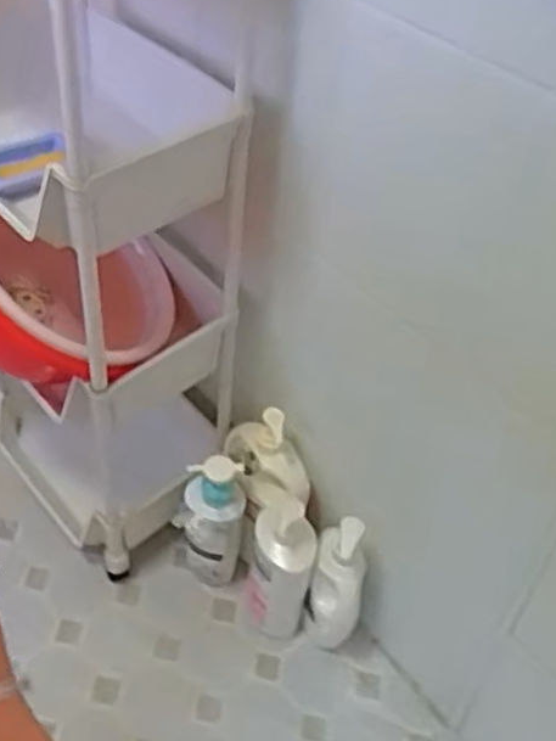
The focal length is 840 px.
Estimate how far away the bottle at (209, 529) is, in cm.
114.1
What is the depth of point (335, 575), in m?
1.07
